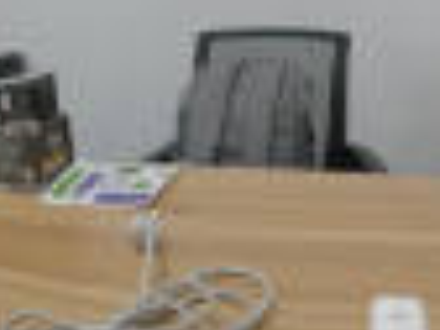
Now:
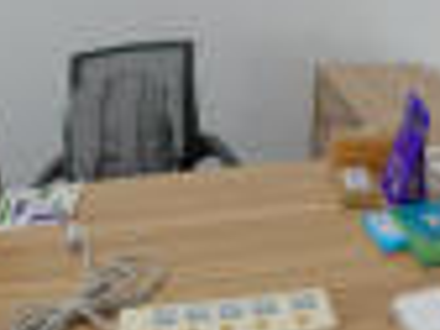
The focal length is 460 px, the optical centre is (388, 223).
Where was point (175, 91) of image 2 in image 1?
[322, 87]
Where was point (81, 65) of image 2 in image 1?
[210, 44]
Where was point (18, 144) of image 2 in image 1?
[130, 131]
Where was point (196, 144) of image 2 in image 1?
[342, 153]
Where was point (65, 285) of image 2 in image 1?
[109, 297]
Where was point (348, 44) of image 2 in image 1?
out of view
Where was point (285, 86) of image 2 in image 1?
out of view
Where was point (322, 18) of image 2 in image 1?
out of view
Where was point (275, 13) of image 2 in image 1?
out of view
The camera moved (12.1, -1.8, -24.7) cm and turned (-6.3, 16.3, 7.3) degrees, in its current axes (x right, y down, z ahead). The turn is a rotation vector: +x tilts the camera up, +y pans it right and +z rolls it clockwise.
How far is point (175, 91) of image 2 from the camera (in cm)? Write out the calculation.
Same point in image 1: (322, 87)
Lens distortion: too large to triangulate
Depth ~ 122.5 cm
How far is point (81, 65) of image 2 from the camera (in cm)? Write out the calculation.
Same point in image 1: (210, 44)
Lens distortion: too large to triangulate
Depth ~ 108.7 cm
